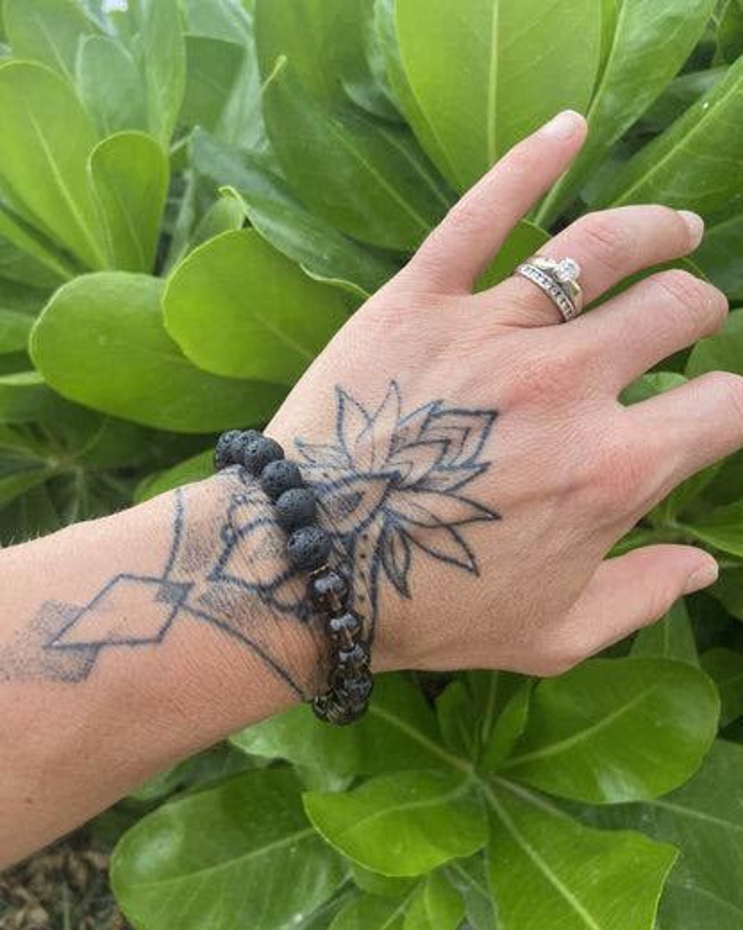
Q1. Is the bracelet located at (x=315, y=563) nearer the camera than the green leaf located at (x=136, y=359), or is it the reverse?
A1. The bracelet

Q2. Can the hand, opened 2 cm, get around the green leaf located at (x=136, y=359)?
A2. No

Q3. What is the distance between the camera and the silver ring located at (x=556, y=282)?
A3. 37.2 cm

